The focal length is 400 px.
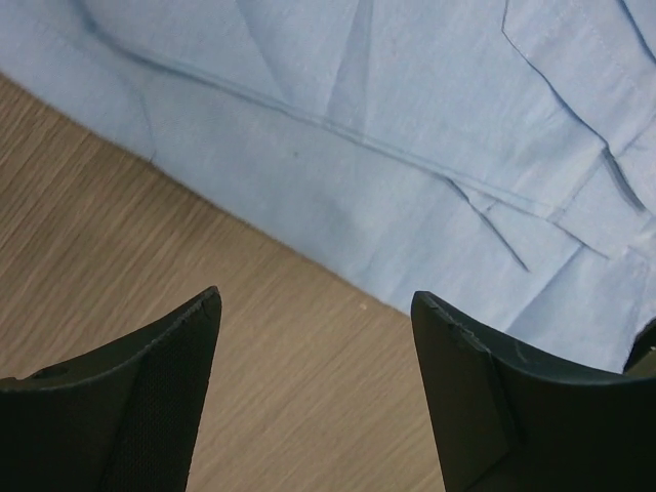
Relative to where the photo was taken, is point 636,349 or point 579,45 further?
point 636,349

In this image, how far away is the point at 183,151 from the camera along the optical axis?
17.5cm

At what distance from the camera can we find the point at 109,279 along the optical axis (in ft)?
0.623

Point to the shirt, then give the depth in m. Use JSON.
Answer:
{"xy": [410, 123], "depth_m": 0.181}

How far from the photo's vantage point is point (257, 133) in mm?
173

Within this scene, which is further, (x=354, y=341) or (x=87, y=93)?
(x=354, y=341)

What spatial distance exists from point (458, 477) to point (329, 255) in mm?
125

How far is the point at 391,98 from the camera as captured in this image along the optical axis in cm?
17.5

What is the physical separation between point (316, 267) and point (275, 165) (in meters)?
0.058

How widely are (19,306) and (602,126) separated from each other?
0.308 m

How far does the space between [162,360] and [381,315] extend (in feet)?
0.504

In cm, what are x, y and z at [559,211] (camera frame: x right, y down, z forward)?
(13.3, -2.1, 23.0)

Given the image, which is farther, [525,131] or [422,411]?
[422,411]

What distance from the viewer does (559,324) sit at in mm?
267

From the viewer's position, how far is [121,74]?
152 millimetres

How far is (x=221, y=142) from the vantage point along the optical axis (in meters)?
0.176

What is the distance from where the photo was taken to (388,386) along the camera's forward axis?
252mm

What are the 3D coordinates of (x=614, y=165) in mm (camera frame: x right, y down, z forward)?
(163, -47, 227)
